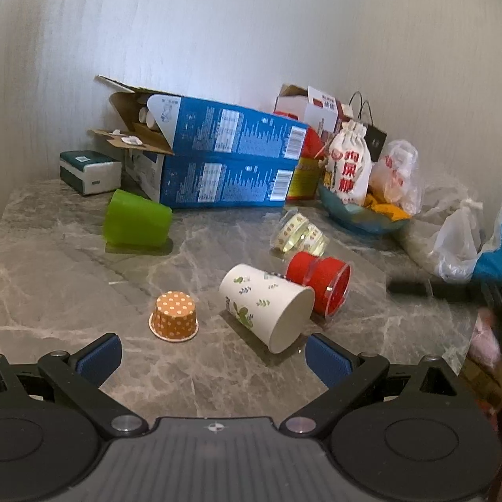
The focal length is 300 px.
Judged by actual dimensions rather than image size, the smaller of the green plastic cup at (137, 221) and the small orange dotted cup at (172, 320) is the small orange dotted cup.
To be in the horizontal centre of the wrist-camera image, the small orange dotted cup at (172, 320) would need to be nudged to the right.
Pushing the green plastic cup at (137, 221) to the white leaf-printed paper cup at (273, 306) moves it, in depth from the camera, closer
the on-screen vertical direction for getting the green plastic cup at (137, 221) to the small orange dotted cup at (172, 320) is down
